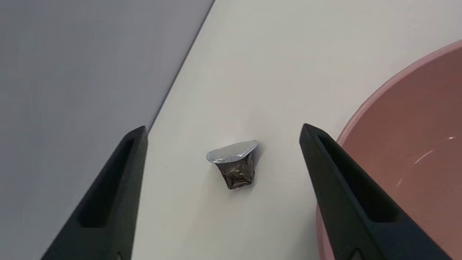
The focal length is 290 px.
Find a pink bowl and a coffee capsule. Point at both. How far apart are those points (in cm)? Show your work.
Pink bowl: pixel (429, 163), depth ≈ 15.7 cm
Coffee capsule: pixel (236, 165), depth ≈ 19.3 cm
Offset in the image plane ≈ 10.2 cm
Depth offset = 19.3 - 15.7 = 3.6 cm
Straight-line distance = sqrt(offset in the image plane^2 + depth offset^2) = sqrt(10.2^2 + 3.6^2) = 10.8 cm
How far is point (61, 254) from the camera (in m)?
0.069
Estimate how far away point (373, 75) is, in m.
0.186
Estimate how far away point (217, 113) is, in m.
0.229
